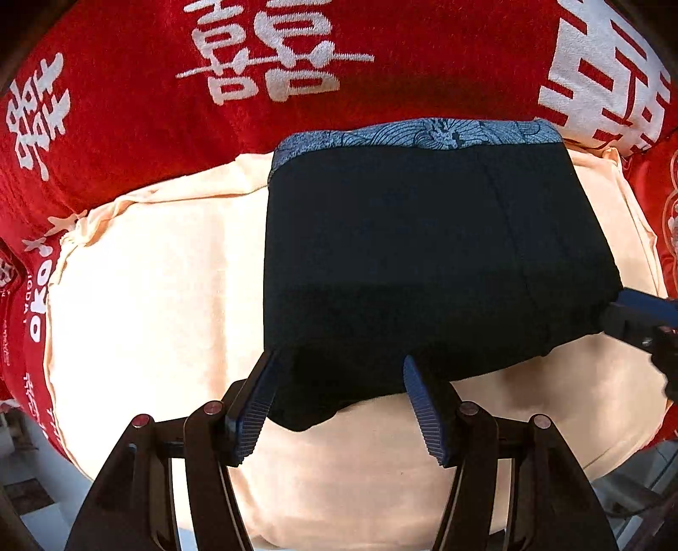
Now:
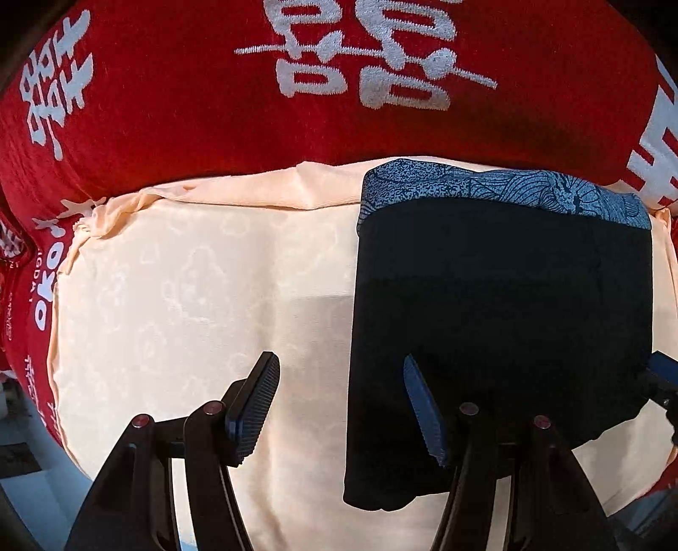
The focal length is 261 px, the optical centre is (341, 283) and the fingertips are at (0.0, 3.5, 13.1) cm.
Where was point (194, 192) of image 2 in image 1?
[158, 193]
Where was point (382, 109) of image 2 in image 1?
[289, 100]
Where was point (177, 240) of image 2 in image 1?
[147, 237]
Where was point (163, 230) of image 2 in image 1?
[136, 230]
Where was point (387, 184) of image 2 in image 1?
[282, 152]
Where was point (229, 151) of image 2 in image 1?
[181, 155]
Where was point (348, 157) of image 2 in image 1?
[273, 144]
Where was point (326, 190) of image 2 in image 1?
[258, 173]
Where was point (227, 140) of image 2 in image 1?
[179, 146]
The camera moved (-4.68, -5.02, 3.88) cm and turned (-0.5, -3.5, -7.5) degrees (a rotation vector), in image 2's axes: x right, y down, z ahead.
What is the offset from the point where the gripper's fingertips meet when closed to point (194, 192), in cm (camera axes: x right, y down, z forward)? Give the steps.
Match in image 1: (158, 193)
Lens distortion: too large to triangulate
Estimated depth ≈ 24.9 cm
Right of the camera ≈ -16.7 cm
Down from the camera ≈ -10.4 cm
Offset = (right, down, depth) - fingertips = (-16.7, -10.4, 24.9) - (0.0, 3.5, 13.1) = (-16.7, -13.9, 11.8) cm
Is that point where the fingertips would close? no
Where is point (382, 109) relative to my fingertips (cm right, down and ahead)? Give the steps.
Match in image 1: (289, 100)
Lens distortion: too large to triangulate
Estimated depth ≈ 16.6 cm
Right of the camera ≈ 3.2 cm
Down from the camera ≈ -13.4 cm
Offset = (right, down, depth) - fingertips = (3.2, -13.4, 16.6) - (0.0, 3.5, 13.1) = (3.2, -16.9, 3.5) cm
Is that point where the fingertips would close? no
